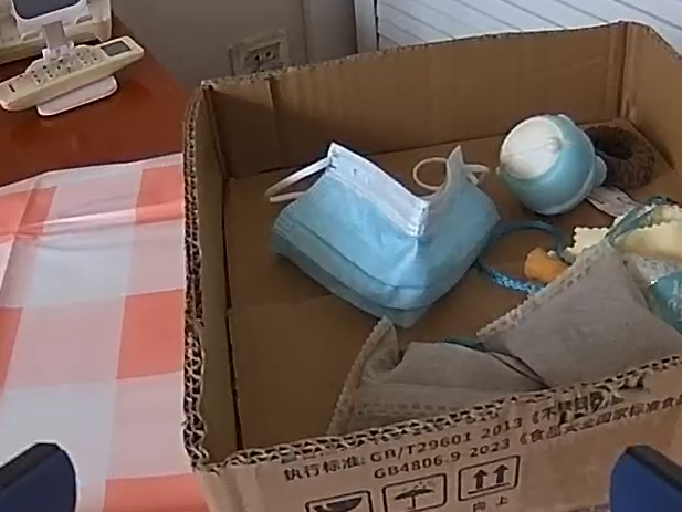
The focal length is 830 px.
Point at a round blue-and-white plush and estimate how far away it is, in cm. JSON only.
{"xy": [545, 164], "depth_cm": 36.4}
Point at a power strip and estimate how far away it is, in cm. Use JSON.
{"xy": [70, 66], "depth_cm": 67.0}
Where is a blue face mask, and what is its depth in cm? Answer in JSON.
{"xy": [376, 232], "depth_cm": 33.1}
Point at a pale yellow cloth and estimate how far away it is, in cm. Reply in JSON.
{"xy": [680, 239], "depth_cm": 33.3}
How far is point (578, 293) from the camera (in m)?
0.310
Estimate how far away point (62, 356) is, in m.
0.369
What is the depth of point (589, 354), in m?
0.292
